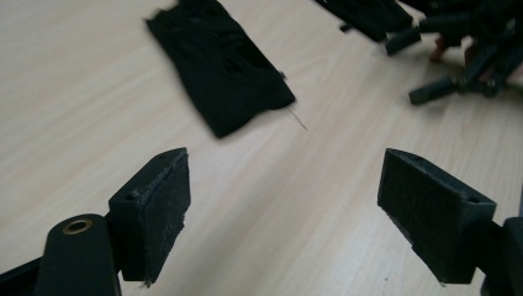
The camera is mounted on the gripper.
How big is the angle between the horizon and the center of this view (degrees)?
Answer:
58 deg
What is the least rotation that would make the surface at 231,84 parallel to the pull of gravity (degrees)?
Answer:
81 deg
